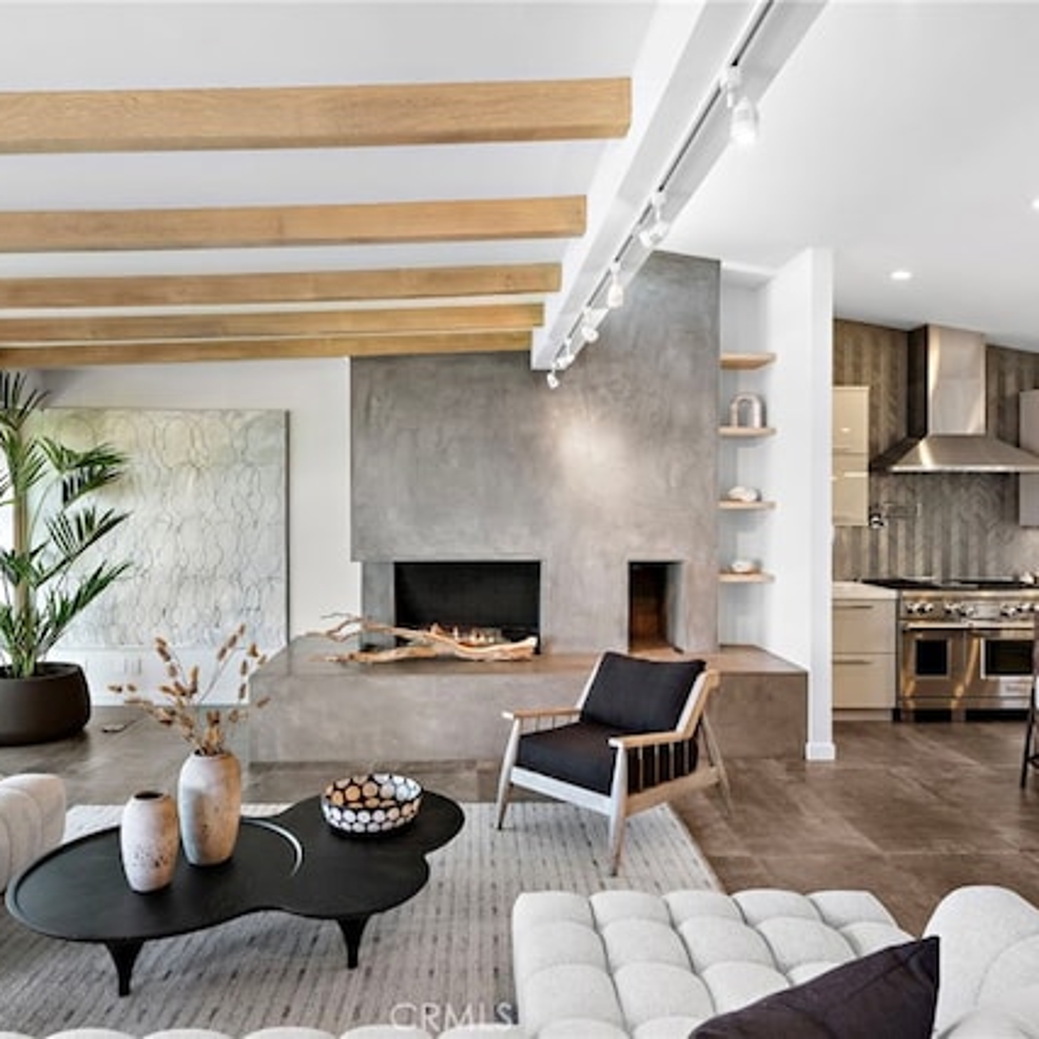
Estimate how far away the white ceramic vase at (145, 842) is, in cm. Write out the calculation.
Endpoints: (148, 790), (148, 894)
Real size ≈ 31.1 cm
Size in pixels = 894 − 790 = 104 px
Focal length ≈ 860 px
Distance = focal length × real size / size in pixels = 860 × 31.1 / 104 = 257.2 cm
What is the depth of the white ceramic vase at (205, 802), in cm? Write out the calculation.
Endpoints: (209, 753), (209, 866)
Real size ≈ 36.1 cm
Size in pixels = 866 − 753 = 113 px
Distance = focal length × real size / size in pixels = 860 × 36.1 / 113 = 274.7 cm
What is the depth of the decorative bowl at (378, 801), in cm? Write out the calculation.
Endpoints: (320, 805), (421, 805)
Real size ≈ 35.2 cm
Size in pixels = 421 − 320 = 101 px
Distance = focal length × real size / size in pixels = 860 × 35.2 / 101 = 299.7 cm
